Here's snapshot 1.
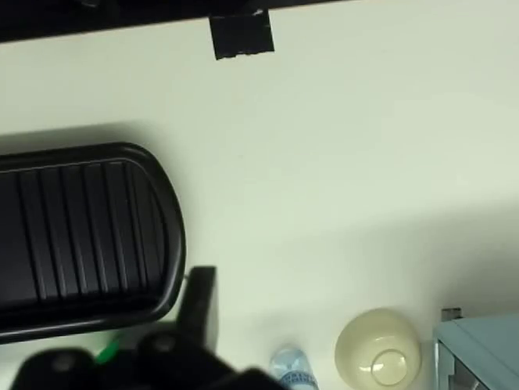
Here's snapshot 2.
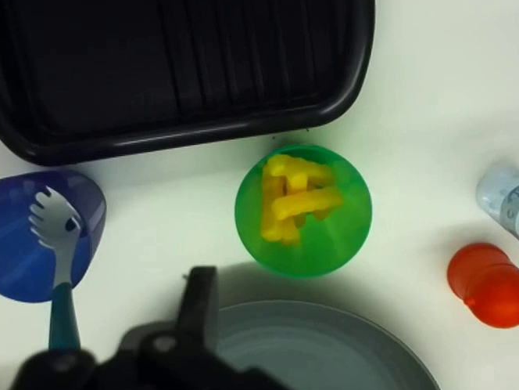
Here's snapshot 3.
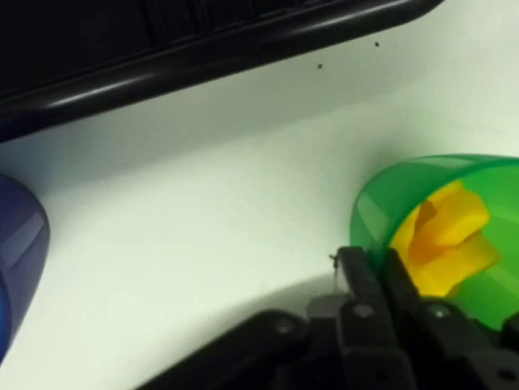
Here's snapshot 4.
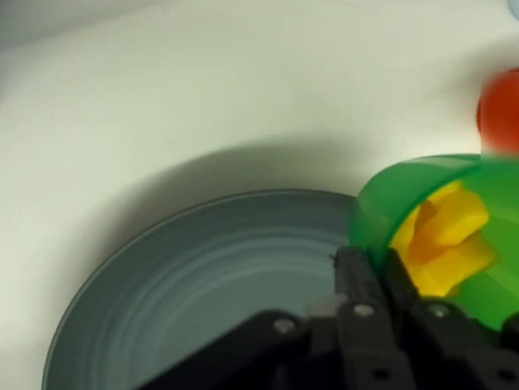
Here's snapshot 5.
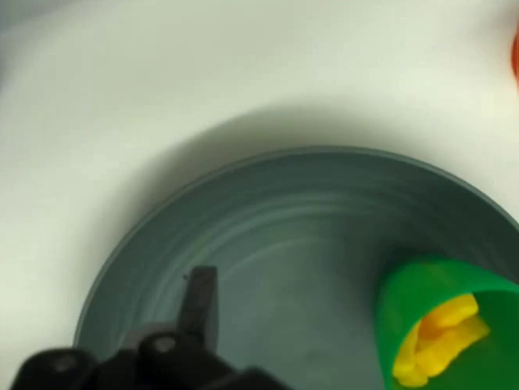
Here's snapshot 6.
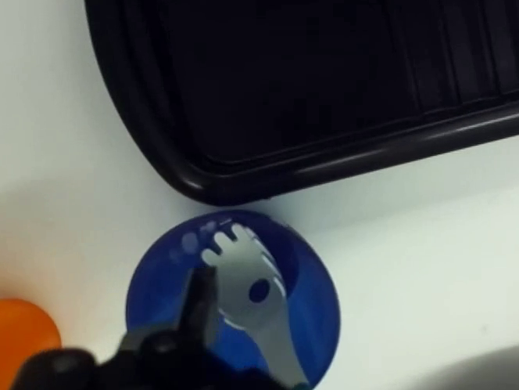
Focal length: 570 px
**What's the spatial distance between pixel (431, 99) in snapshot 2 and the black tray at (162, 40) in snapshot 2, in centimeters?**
18.1 centimetres

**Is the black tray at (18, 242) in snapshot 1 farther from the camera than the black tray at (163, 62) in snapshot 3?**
yes

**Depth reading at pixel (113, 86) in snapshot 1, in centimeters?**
48.0 centimetres

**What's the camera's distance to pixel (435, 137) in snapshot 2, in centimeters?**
38.9 centimetres

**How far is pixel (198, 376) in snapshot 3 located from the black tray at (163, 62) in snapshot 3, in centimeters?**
12.8 centimetres

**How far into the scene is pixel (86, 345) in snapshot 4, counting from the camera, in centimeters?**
30.1 centimetres

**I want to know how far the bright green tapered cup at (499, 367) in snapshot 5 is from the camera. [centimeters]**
26.7 centimetres

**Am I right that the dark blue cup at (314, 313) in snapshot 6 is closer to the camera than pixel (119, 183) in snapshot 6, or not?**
yes

